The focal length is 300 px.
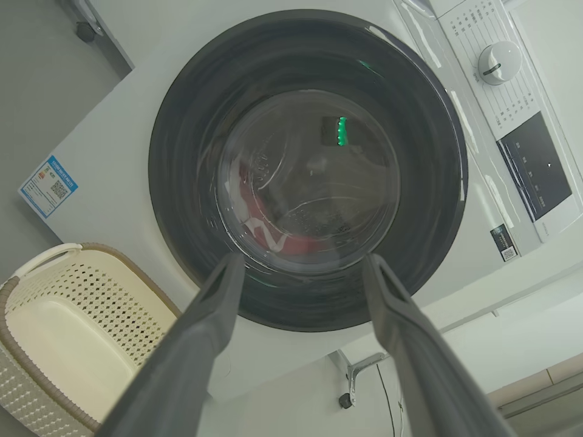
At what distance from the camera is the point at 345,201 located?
503mm

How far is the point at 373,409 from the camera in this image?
1.442m

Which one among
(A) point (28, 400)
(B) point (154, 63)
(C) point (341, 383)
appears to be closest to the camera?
(A) point (28, 400)

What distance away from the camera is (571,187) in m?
0.420

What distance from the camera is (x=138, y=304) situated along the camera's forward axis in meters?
0.529

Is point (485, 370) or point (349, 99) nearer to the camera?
point (349, 99)

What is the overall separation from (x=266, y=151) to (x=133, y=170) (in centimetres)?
22.0

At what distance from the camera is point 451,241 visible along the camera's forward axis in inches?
16.70

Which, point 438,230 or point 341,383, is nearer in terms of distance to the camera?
point 438,230

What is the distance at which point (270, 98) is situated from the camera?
0.458 meters

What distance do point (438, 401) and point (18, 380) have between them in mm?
456

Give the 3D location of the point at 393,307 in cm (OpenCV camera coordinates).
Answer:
(2.7, 2.4, 7.6)

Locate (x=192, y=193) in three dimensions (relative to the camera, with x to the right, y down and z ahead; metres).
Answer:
(-0.153, -0.038, 0.473)

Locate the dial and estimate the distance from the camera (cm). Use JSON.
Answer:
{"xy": [498, 62], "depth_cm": 38.8}

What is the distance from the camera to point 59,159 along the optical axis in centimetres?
51.1

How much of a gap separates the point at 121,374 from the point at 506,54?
79.9 cm

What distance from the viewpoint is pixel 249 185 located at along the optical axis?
51.8 centimetres

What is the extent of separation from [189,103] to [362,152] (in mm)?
266
